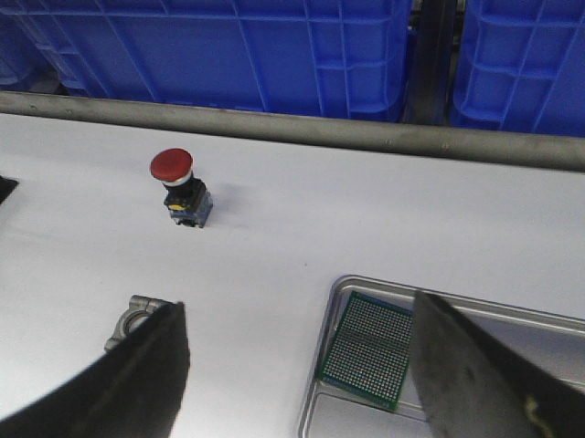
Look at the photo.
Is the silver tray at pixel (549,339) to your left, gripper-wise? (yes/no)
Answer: No
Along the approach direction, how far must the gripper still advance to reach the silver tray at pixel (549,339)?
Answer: 7.2 in
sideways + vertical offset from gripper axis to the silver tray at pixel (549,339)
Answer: Right: 7.4 in, then down: 5.4 in
